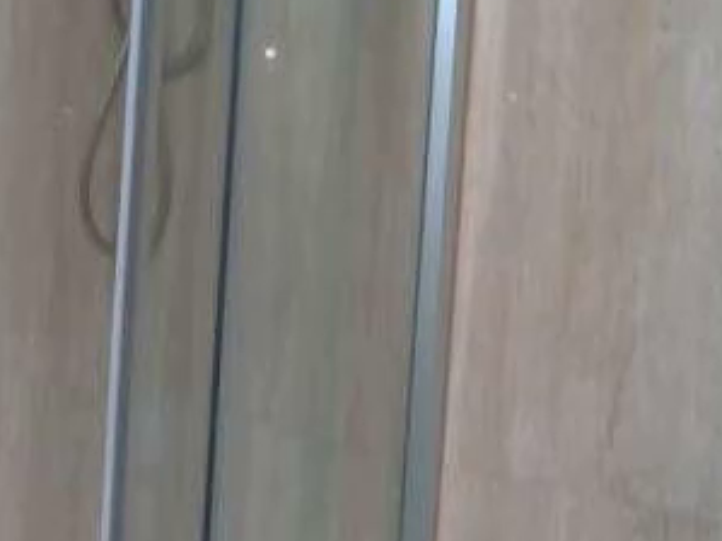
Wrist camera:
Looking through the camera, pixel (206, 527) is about 22.5 inches away.
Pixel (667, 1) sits 32.6 inches from the camera.
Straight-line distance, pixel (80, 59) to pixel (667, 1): 31.6 inches.
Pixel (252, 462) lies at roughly 39.4 inches from the camera.
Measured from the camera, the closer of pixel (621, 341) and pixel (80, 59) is pixel (621, 341).
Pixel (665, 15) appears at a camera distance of 32.6 inches.
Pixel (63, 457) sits 44.8 inches from the camera.
